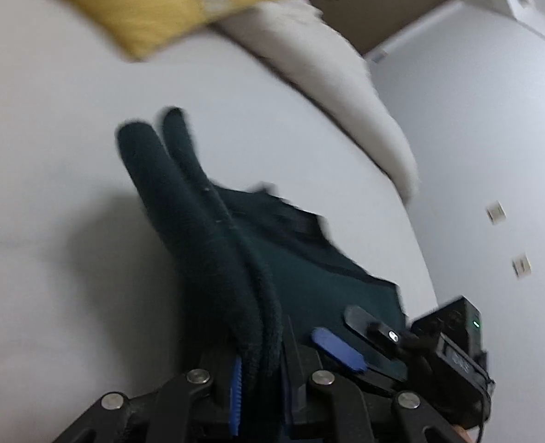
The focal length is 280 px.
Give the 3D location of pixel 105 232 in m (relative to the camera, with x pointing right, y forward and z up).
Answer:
(-0.114, 0.169, -0.006)

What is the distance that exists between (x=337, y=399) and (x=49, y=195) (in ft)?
0.65

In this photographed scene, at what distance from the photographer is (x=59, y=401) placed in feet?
0.31

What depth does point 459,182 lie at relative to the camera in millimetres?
1359

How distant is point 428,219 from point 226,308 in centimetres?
163.4

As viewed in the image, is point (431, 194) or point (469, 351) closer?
point (469, 351)

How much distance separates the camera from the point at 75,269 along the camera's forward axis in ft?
0.46

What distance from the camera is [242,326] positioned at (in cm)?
9.6

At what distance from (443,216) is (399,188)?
2.298ft

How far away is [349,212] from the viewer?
490 millimetres

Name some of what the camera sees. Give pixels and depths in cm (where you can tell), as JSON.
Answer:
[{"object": "dark green garment", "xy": [303, 271], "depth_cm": 29.3}, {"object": "white bed", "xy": [4, 206]}, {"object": "beige pillow", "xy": [331, 82], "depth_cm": 64.0}]

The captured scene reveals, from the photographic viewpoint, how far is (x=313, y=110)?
65.7 cm

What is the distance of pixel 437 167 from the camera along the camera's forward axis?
1.50 meters

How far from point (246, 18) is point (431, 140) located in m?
1.55

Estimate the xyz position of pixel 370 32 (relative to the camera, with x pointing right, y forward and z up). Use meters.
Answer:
(0.890, 2.020, 1.713)

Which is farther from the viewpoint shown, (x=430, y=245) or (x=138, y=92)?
(x=430, y=245)

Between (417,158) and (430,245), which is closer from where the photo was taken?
(430,245)

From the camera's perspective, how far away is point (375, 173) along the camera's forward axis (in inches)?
30.65
